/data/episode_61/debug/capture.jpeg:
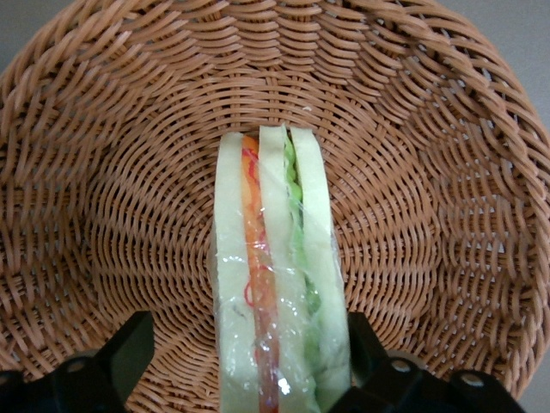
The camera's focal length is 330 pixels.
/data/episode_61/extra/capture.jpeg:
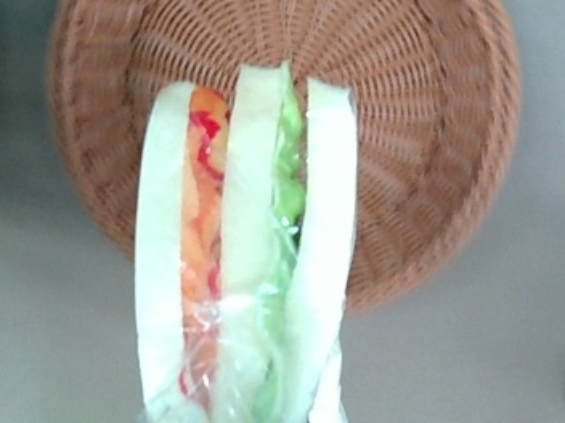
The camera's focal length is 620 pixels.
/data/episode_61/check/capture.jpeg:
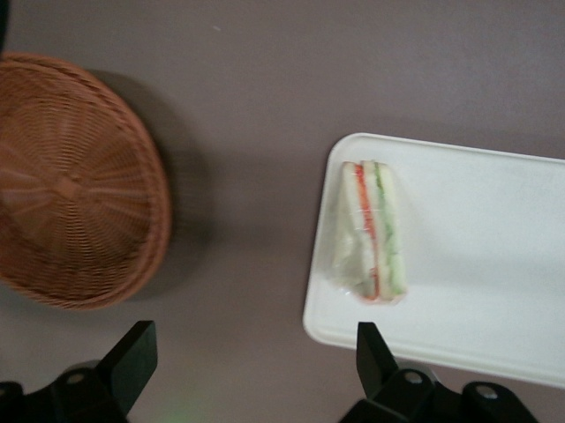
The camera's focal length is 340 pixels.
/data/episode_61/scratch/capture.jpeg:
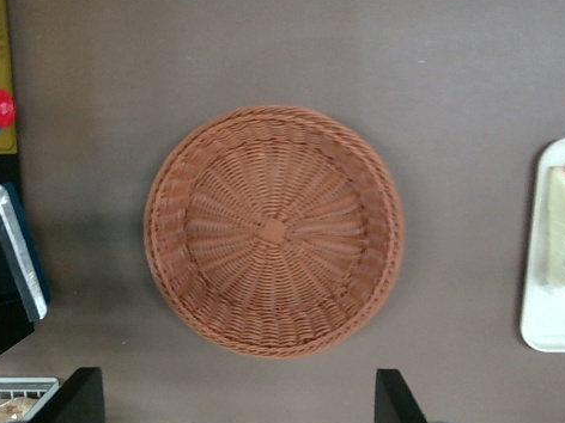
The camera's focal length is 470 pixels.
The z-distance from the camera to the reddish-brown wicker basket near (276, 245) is 563 mm.
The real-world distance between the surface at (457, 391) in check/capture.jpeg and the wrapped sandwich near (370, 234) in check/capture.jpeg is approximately 262 mm.
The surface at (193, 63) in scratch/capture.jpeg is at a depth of 544 mm.
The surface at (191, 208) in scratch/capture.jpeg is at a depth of 564 mm.
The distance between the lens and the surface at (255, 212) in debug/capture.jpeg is 135 mm.
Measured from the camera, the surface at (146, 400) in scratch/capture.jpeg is 628 mm away.
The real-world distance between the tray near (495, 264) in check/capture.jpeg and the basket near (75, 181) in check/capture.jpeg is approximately 502 mm.
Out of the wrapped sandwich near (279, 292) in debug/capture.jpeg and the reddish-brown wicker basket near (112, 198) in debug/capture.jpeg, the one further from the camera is the reddish-brown wicker basket.
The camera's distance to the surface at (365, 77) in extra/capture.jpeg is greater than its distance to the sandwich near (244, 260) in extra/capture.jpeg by 273 mm.
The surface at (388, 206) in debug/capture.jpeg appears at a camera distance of 189 mm.
